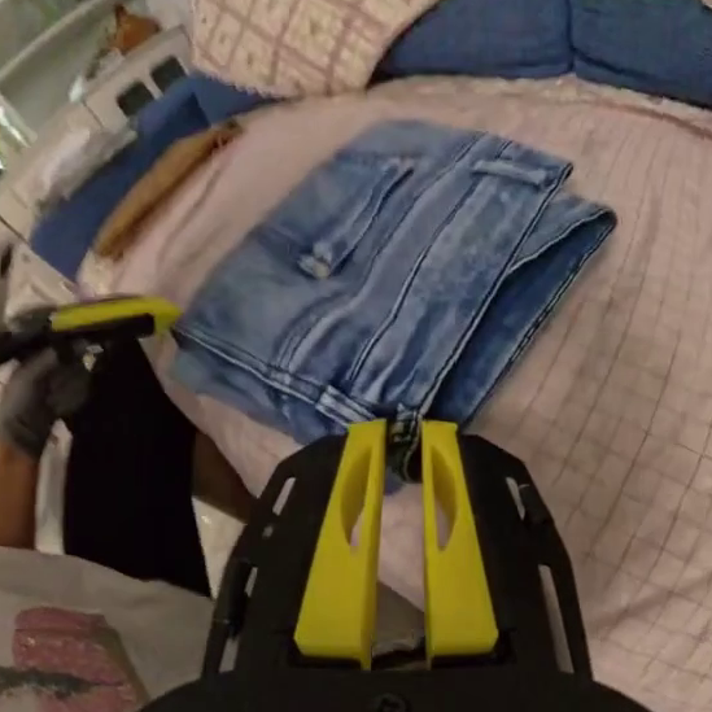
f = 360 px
Less than 8 inches between the lens and the spot at pixel <636, 474>? True or false?
Answer: True
The spot at pixel <524, 113> and the spot at pixel <106, 381>: how much farther off is the second one? Measure in inches. Leave out the unit.
Answer: 2.9
Can you tell how much farther the camera is from the spot at pixel <206, 129> than from the spot at pixel <528, 384>? Measure in inches. Leave out the unit.
Answer: 31.0
Please verify whether the lens is less than 1.3 inches from the spot at pixel <466, 628>. True or false?
Answer: False
Work out how far the spot at pixel <633, 384> is from the camera's viewpoint. Measure in inches. Leave out the unit.
Answer: 6.3
How far from the spot at pixel <106, 381> is the spot at pixel <633, 384>? Measure in inches. Leave out the unit.
Answer: 21.5
